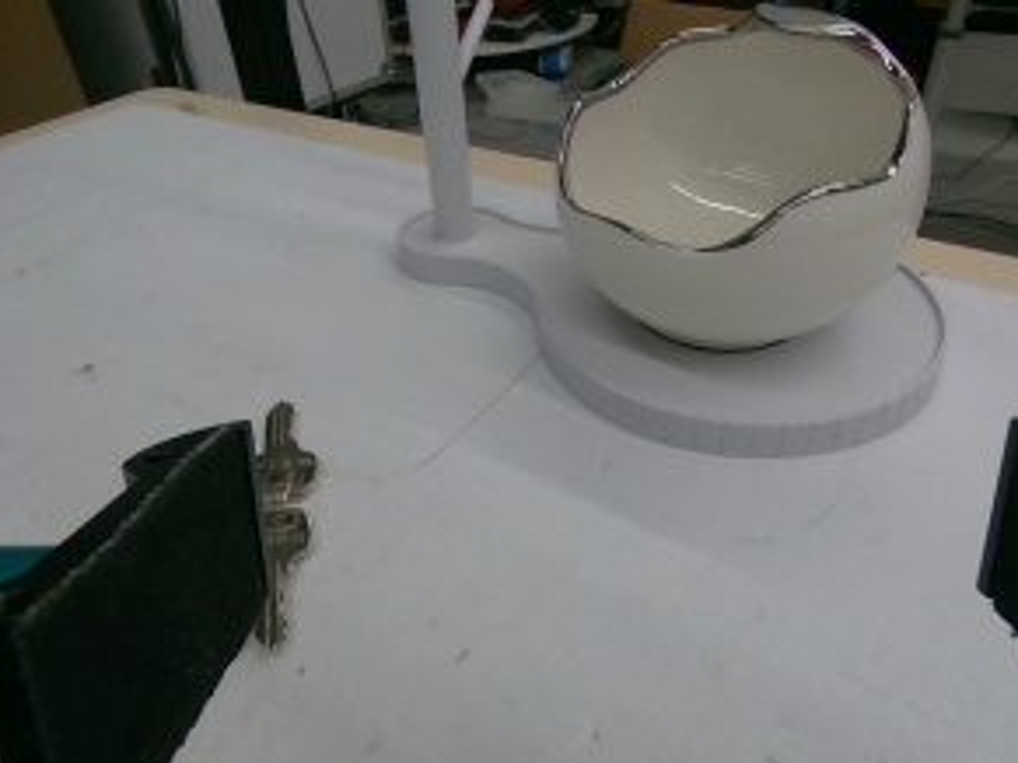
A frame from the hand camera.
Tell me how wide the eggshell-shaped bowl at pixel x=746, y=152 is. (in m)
Roughly 0.125 meters.

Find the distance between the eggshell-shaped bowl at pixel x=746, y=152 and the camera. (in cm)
Roughly 32.5 centimeters.

